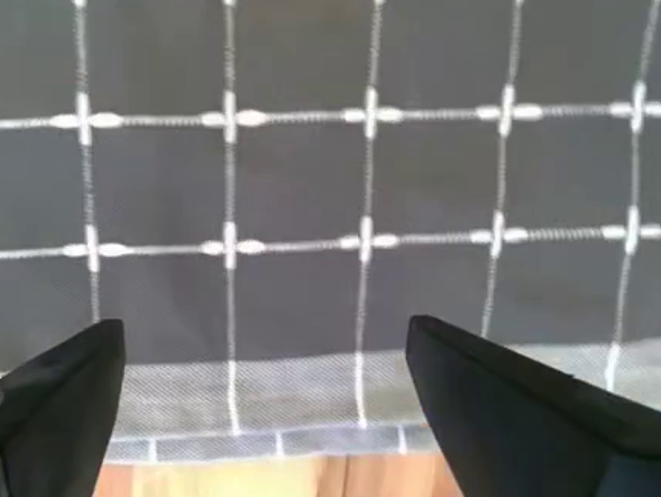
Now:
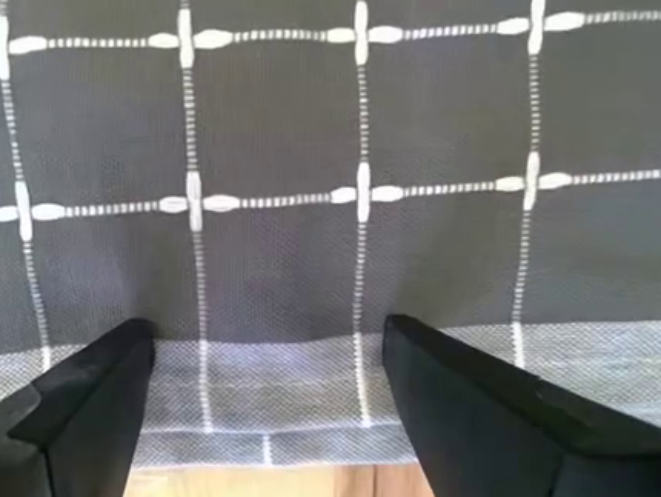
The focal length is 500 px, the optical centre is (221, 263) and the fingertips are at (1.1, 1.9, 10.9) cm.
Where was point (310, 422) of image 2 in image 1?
[316, 423]
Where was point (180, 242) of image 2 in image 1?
[217, 278]
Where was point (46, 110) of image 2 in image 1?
[118, 170]
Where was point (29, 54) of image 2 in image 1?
[109, 129]
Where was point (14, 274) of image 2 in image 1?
[80, 301]
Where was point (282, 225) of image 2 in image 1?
[300, 265]
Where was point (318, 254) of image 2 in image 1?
[329, 289]
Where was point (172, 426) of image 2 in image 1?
[205, 432]
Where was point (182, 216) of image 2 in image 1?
[219, 256]
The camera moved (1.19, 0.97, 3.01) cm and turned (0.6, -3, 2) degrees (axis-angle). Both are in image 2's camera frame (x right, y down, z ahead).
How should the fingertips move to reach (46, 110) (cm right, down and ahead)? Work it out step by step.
Match in image 1: (118, 170)
Lens distortion: small
With the camera's turn undone = (118, 170) rotated by (-0.6, 3, -2) degrees = (142, 179)
Disparity in x = 142 - 46 = 96 px
Pixels from centre = 142 - 221 = -79 px
Depth = (focal length * move right - pixels from centre * move ahead) / disparity = (500 * 1.19 - (-79) * 3.01) / 96 = (595 - (-237.79)) / 96 = 832.79 / 96 = 8.7 cm
Right of the camera = (x - centre x) * depth / focal length = (46 - 221) * 8.7 / 500 = -3.0 cm
Down from the camera = (y - centre y) * depth / focal length = (110 - 263) * 8.7 / 500 = -2.7 cm
From the fingertips = (right, down, depth) - fingertips = (-3.0, -2.7, 8.7) - (1.1, 1.9, 10.9) = (-4.1, -4.6, -2.2) cm
Between the fingers? no
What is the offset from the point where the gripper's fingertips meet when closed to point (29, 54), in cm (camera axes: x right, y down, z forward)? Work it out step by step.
Match in image 1: (109, 129)
Lens distortion: small
With the camera's turn undone = (109, 129) rotated by (-0.6, 3, -2) degrees = (132, 139)
Disparity in x = 132 - 29 = 103 px
Pixels from centre = 132 - 221 = -89 px
Depth = (focal length * move right - pixels from centre * move ahead) / disparity = (500 * 1.19 - (-89) * 3.01) / 103 = (595 - (-267.89)) / 103 = 862.89 / 103 = 8.4 cm
Right of the camera = (x - centre x) * depth / focal length = (29 - 221) * 8.4 / 500 = -3.2 cm
Down from the camera = (y - centre y) * depth / focal length = (54 - 263) * 8.4 / 500 = -3.5 cm
From the fingertips = (right, down, depth) - fingertips = (-3.2, -3.5, 8.4) - (1.1, 1.9, 10.9) = (-4.3, -5.4, -2.5) cm
Between the fingers? no
